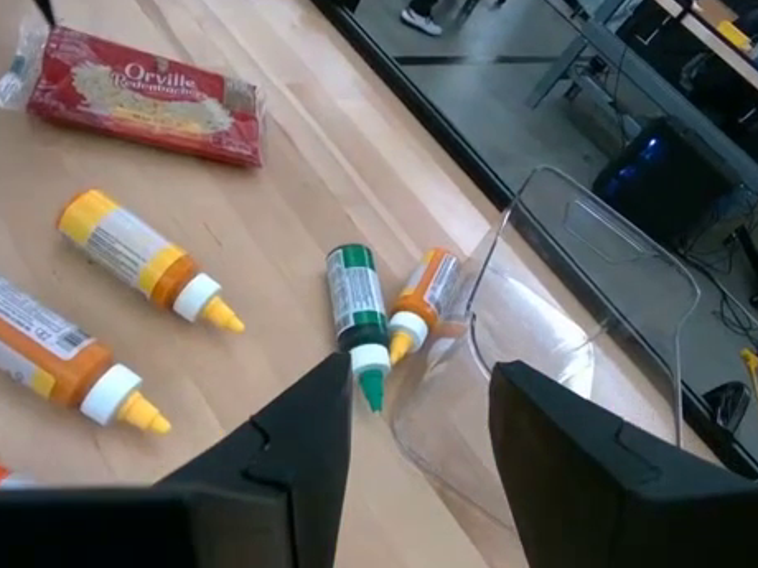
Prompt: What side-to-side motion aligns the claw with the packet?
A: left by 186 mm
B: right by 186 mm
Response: A

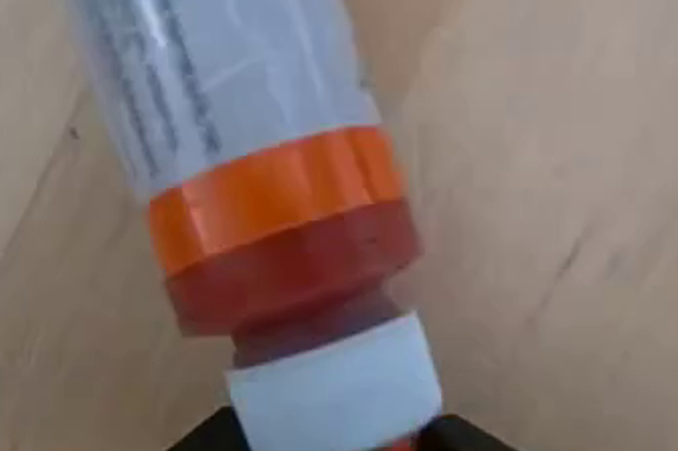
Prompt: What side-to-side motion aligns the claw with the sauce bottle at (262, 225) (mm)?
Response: Left by 12 mm

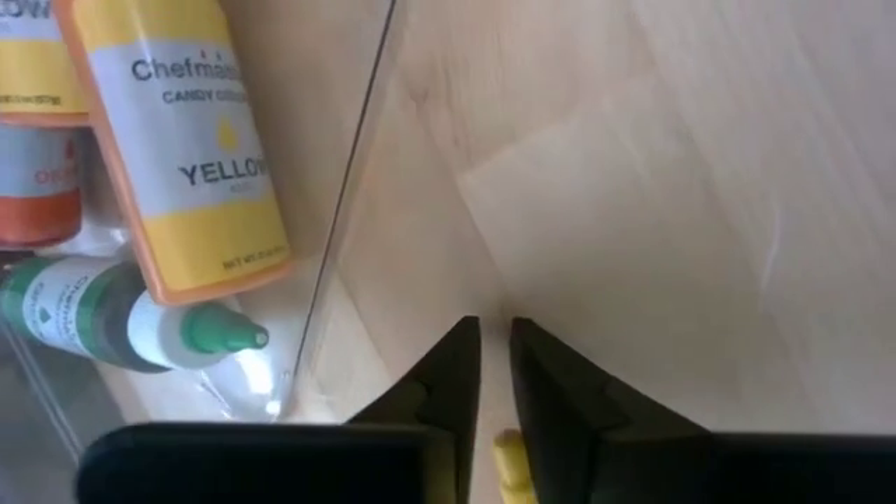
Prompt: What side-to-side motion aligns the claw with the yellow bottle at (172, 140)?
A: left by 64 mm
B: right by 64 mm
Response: A

